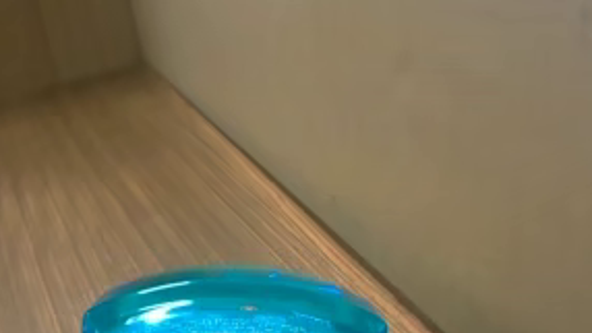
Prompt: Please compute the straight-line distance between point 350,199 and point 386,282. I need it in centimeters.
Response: 6.1 cm

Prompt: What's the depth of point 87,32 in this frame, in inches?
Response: 33.7 in

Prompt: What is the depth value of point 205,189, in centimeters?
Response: 52.7 cm

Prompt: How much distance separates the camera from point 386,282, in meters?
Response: 0.399 m

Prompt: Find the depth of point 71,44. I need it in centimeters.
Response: 85.1 cm

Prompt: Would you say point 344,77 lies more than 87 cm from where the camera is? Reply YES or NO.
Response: NO

